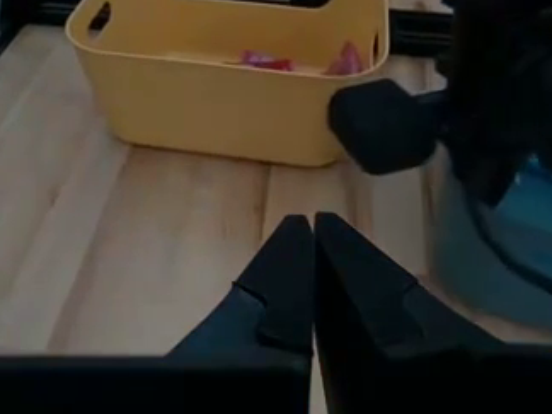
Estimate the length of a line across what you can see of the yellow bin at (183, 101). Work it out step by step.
True span ≈ 24.5 cm
Edge pixels: (75, 47), (375, 74)
Span in pixels = √((375 − 75)² + (74 − 47)²) = 301 px
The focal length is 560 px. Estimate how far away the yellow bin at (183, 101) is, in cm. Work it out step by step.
Distance from the camera = focal length × true span / span in pixels = 560 × 24.5 / 301 = 45.6 cm
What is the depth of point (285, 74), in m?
0.434
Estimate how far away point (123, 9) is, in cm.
57.6
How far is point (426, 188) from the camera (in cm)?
50.3
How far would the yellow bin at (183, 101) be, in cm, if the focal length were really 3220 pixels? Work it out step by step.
Distance from the camera = focal length × true span / span in pixels = 3220 × 24.5 / 301 = 262.1 cm
